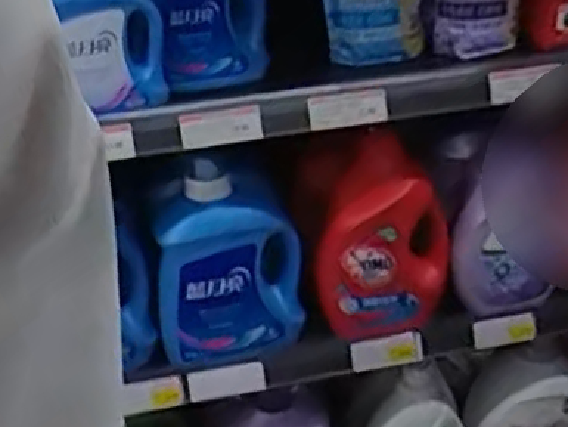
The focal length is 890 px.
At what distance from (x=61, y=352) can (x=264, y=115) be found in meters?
0.75

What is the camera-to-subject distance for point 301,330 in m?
1.23

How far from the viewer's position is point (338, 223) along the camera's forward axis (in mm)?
1219

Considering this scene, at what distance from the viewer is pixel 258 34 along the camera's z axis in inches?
43.16

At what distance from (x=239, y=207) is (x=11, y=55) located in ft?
2.95

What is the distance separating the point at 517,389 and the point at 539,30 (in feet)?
1.86

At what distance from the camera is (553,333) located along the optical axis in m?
1.37

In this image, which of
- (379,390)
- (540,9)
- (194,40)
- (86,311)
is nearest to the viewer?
(86,311)

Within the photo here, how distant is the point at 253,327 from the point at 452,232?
0.998 feet

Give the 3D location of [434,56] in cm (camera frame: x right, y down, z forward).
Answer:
(19.9, -20.7, 120.3)

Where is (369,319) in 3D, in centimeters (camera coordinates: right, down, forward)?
(11.8, 14.7, 124.2)

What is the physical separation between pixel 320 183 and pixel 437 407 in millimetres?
408

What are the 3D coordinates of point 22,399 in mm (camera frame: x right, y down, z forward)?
(-90, 64, 299)

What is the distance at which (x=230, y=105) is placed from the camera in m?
1.04

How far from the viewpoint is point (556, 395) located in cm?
142.1

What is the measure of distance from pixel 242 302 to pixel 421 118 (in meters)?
0.37

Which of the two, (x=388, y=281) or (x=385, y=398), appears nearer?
(x=388, y=281)

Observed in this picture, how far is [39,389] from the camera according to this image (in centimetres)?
30.1

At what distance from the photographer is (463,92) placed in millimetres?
1176

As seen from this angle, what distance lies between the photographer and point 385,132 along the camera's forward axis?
1175mm

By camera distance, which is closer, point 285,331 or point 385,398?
point 285,331

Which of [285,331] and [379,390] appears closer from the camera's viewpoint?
[285,331]

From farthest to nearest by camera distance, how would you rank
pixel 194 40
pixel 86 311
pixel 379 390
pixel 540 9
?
pixel 379 390, pixel 540 9, pixel 194 40, pixel 86 311
